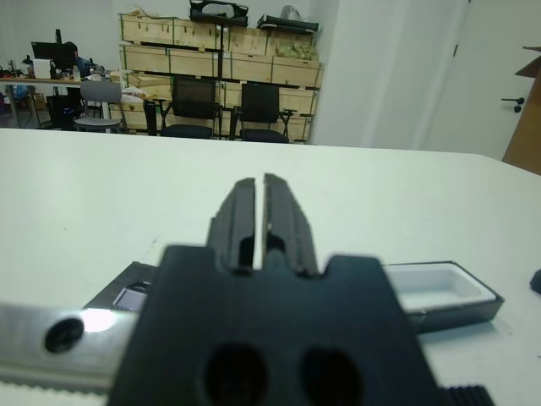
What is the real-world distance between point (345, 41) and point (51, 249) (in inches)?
124.51

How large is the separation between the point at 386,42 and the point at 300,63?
91.2cm

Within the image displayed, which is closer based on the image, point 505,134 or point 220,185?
point 220,185

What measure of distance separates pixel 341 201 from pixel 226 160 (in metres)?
0.238

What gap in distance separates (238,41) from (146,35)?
1011 mm

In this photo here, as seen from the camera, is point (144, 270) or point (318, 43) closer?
point (144, 270)

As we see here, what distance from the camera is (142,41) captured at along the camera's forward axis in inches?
107.90

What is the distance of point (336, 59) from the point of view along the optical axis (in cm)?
270.2

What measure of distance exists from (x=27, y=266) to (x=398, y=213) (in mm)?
423

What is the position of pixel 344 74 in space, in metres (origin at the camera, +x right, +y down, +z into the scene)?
(0.953, -1.443, 2.747)

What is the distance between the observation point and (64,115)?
2.694 m

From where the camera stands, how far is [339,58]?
2690mm

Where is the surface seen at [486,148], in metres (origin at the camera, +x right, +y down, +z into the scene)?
(1.839, -0.453, 1.972)

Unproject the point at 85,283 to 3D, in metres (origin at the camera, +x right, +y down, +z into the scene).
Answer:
(-0.138, 0.064, 0.199)

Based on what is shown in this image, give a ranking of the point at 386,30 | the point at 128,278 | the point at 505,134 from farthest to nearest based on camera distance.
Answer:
the point at 386,30
the point at 505,134
the point at 128,278

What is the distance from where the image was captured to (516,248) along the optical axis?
11.70 inches

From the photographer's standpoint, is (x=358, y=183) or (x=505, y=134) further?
(x=505, y=134)

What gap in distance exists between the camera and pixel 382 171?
20.01 inches

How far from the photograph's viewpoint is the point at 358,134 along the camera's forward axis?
2974 mm

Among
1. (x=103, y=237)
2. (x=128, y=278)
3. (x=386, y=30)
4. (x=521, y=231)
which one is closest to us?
(x=128, y=278)

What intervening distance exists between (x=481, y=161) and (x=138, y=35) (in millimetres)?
3304

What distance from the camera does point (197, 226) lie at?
11.18 inches

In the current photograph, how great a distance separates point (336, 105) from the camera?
2.897 metres
